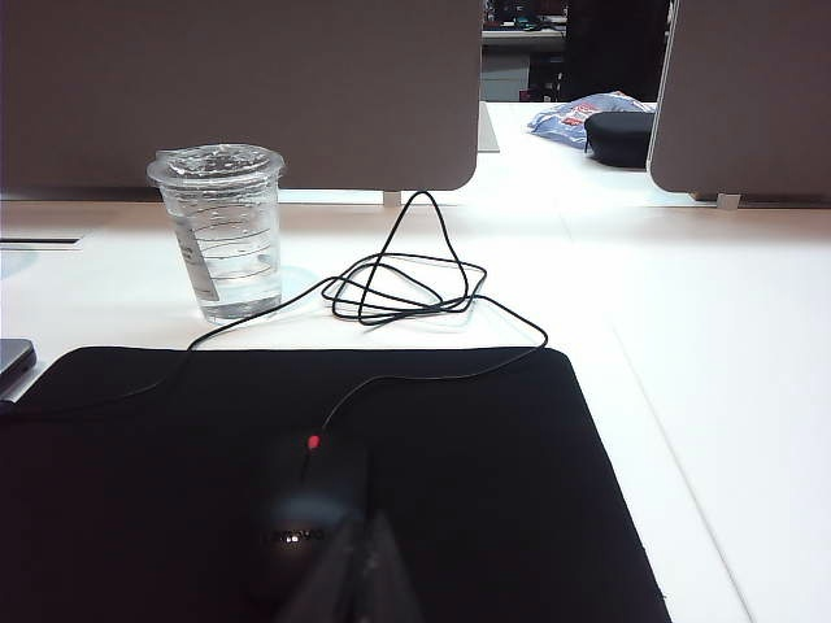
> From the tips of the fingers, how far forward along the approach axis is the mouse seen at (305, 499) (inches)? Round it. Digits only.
5
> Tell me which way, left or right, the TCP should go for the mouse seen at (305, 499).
left
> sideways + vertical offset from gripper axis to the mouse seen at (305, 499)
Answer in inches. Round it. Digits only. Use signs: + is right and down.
[-2, 5]
